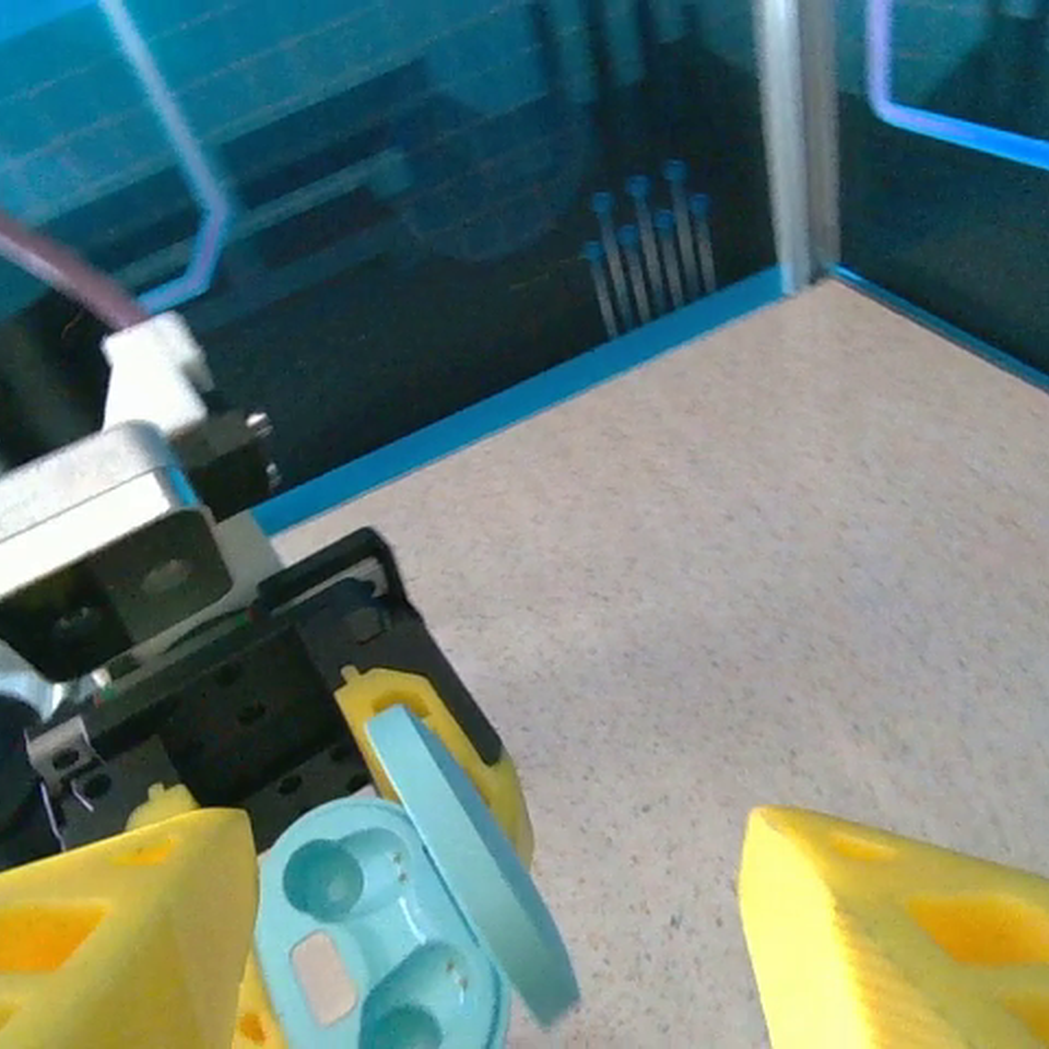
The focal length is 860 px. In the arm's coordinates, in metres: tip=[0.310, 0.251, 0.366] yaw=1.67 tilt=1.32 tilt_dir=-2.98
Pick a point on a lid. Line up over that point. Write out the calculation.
Lid: at (484, 873)
Going straight down, the gripper lands: below the image
Gap right in the image ≈ -0.011 m
Gap up in the image ≈ 0.016 m
Image right, in the arm's axes = (cos(yaw), sin(yaw)) = (cos(1.67), sin(1.67)) = (-0.099, 0.995)
Image up, in the arm's axes = (-sin(yaw), cos(yaw)) = (-0.995, -0.099)
Move = gap right × image right + gap up × image up = -0.011 × (-0.099, 0.995) + 0.016 × (-0.995, -0.099) = (-0.015, -0.013) m
New position = tip + move = (0.310, 0.251) + (-0.015, -0.013) = (0.295, 0.238) m
Length of the move = √((-0.015)² + (-0.013)²) = 0.01985 m
Lined up to begin with (within 0.02 m)? 0.01985 < 0.02, so yes
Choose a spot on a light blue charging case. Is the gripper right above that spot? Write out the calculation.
Light blue charging case: at (405, 918)
Going straight down, the gripper lands: below the image
Gap right in the image ≈ -0.035 m
Gap up in the image ≈ 0.026 m
Image right, in the arm's axes = (cos(yaw), sin(yaw)) = (cos(1.67), sin(1.67)) = (-0.099, 0.995)
Image up, in the arm's axes = (-sin(yaw), cos(yaw)) = (-0.995, -0.099)
Move = gap right × image right + gap up × image up = -0.035 × (-0.099, 0.995) + 0.026 × (-0.995, -0.099) = (-0.022, -0.037) m
New position = tip + move = (0.310, 0.251) + (-0.022, -0.037) = (0.288, 0.214) m
Length of the move = √((-0.022)² + (-0.037)²) = 0.043 m
Lined up (within 0.02 m)? 0.043 ≥ 0.02, so no
